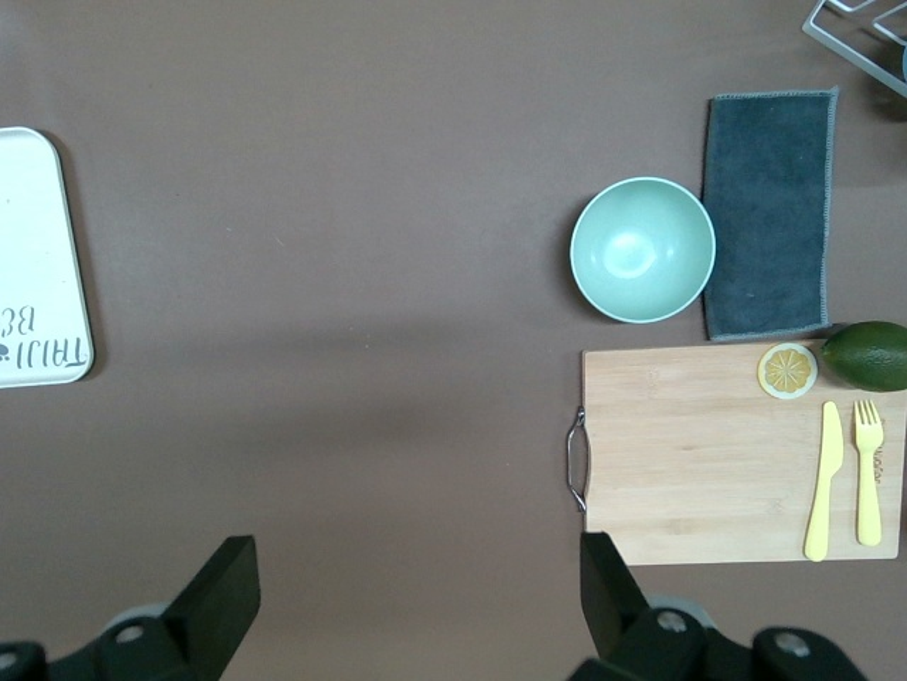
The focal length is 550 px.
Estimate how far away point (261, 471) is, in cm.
60.2
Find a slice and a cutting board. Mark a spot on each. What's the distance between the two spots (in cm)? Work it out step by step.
Slice: pixel (788, 369), depth ≈ 55.2 cm
Cutting board: pixel (703, 464), depth ≈ 57.2 cm
Gap across the image ≈ 12.7 cm
Depth gap = 57.2 − 55.2 = 2.0 cm
Straight-line distance = √(gap across the image² + depth gap²) = √(12.7² + 2.0²) = 12.9 cm
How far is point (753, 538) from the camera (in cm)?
58.1
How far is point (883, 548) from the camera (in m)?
0.579
